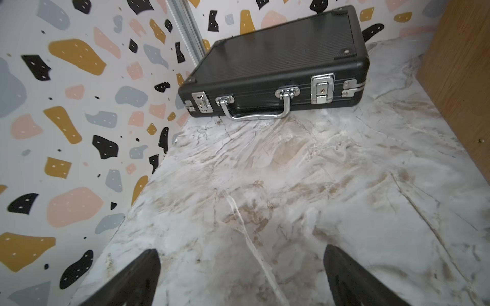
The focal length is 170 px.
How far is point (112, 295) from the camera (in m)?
0.064
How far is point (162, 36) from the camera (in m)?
0.377
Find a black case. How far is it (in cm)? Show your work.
Pixel: (261, 62)
Edge pixels: (183, 101), (366, 51)
Size in pixels = sqrt((366 - 183)**2 + (101 - 51)**2) = 190 px
Actual size ~ 29.3 cm
Distance from the camera = focal length * actual size / size in pixels = 170 * 29.3 / 190 = 26.2 cm
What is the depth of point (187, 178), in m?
0.273
